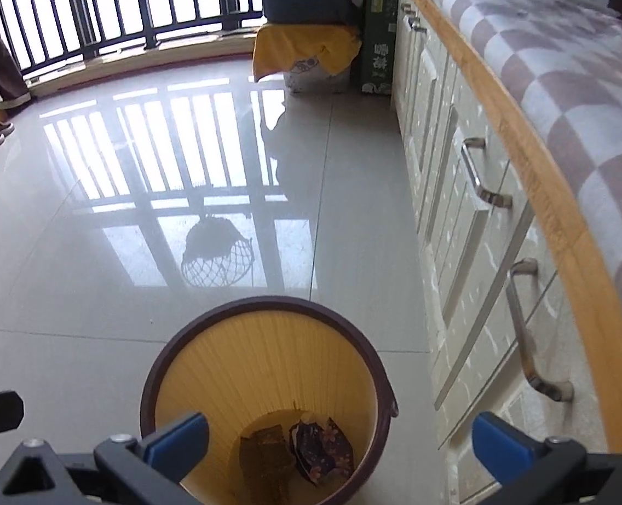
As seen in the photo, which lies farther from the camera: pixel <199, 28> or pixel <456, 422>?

Pixel <199, 28>.

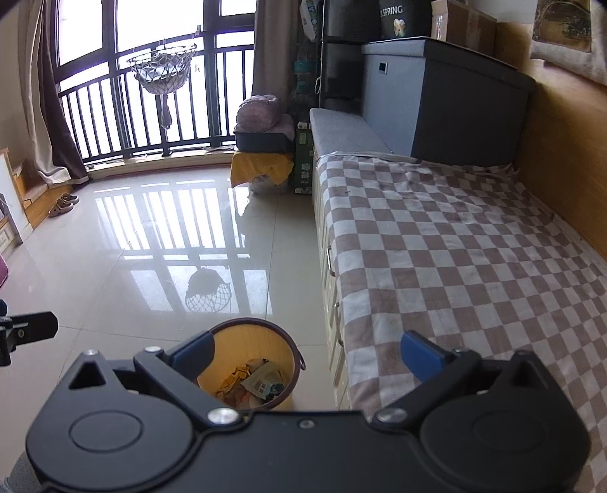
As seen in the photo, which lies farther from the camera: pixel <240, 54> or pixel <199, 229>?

Pixel <240, 54>.

